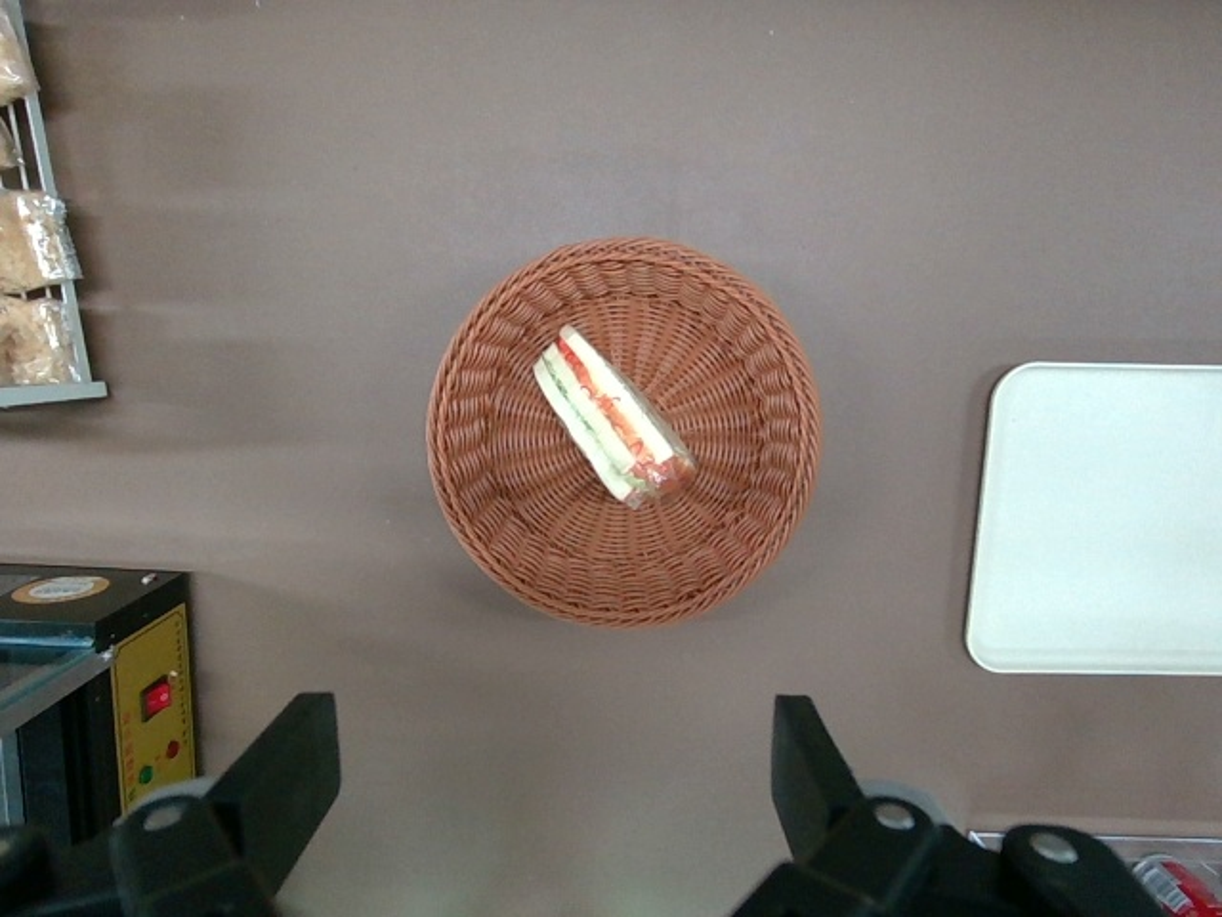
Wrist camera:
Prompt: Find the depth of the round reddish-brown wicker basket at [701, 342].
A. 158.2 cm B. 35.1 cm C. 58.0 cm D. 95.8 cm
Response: C

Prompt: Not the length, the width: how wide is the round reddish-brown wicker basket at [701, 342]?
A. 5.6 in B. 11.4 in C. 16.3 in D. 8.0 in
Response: B

